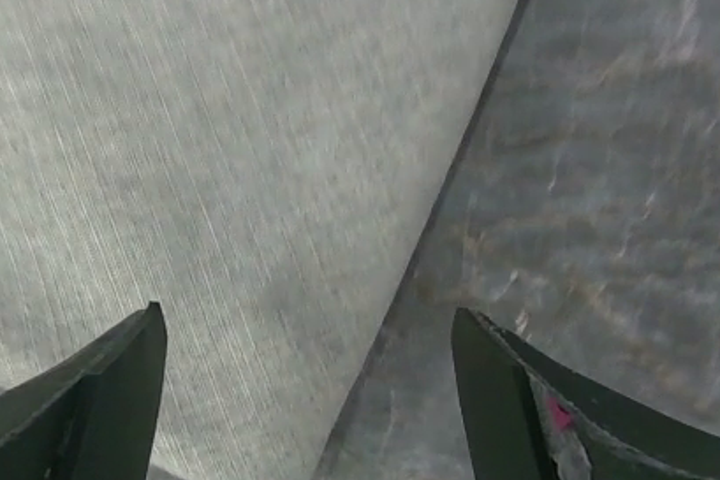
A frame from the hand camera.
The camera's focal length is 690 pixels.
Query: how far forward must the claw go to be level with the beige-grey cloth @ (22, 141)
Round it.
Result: Roughly 7cm
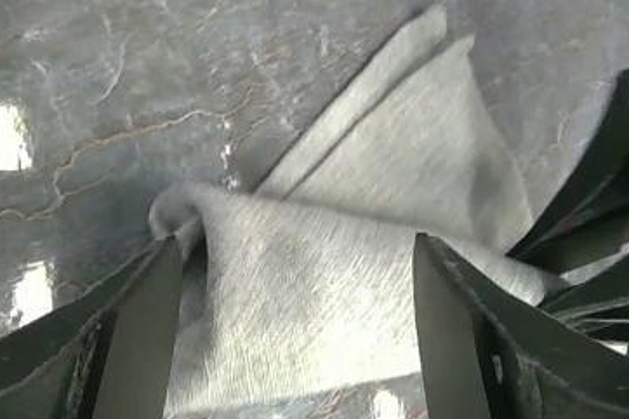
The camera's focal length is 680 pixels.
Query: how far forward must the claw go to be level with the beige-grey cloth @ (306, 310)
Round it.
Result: Roughly 2cm
